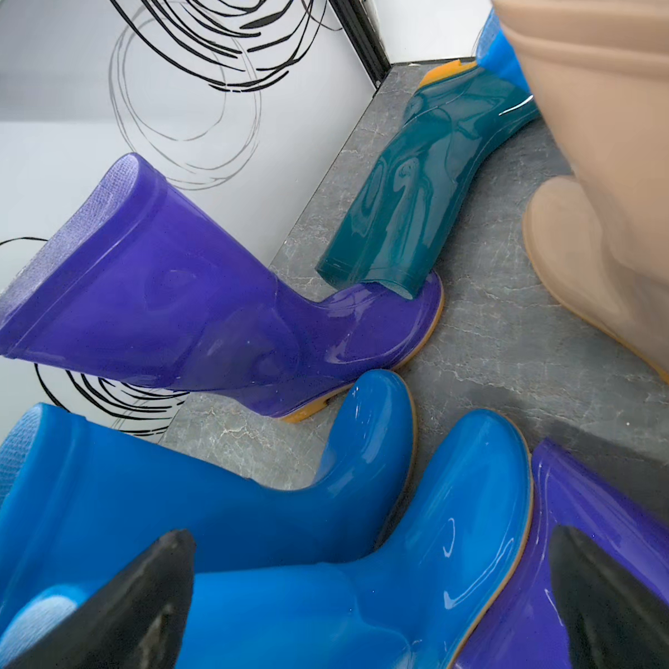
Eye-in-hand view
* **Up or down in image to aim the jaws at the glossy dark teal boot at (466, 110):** Up
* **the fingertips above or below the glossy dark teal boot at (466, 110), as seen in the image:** Below
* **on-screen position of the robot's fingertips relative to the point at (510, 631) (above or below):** Above
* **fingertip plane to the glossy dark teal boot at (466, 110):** 382 mm
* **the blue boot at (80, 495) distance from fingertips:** 134 mm
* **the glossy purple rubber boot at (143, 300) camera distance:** 248 mm
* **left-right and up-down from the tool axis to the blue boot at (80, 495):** 121 mm left, then 36 mm down
